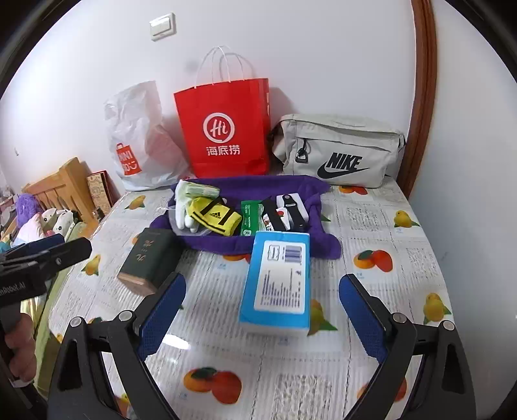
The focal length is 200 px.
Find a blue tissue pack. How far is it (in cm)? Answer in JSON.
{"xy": [275, 305], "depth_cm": 23.3}
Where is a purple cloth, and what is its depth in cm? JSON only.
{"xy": [237, 188], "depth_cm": 50.4}
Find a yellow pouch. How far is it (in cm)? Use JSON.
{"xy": [214, 215], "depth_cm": 40.7}
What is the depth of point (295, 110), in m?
0.525
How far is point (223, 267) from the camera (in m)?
0.349
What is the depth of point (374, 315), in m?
0.070
